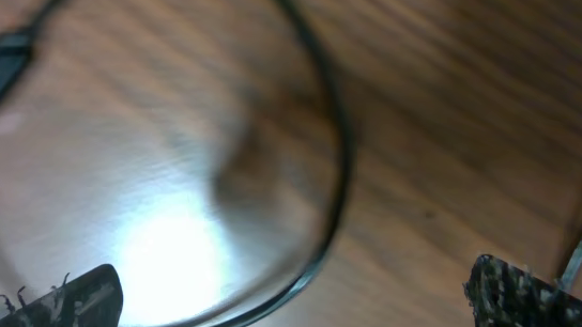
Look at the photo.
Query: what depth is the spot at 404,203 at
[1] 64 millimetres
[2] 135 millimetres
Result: [2]
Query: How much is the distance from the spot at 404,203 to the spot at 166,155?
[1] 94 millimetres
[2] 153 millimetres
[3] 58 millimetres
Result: [1]
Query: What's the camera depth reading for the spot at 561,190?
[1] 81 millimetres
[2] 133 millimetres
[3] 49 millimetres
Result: [2]
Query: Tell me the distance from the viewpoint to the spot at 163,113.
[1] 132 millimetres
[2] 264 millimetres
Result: [1]
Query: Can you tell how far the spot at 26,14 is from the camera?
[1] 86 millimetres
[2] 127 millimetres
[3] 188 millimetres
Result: [2]
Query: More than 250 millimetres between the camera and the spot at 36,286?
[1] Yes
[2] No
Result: [2]
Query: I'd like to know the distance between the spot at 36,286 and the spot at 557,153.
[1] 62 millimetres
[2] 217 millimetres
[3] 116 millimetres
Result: [2]
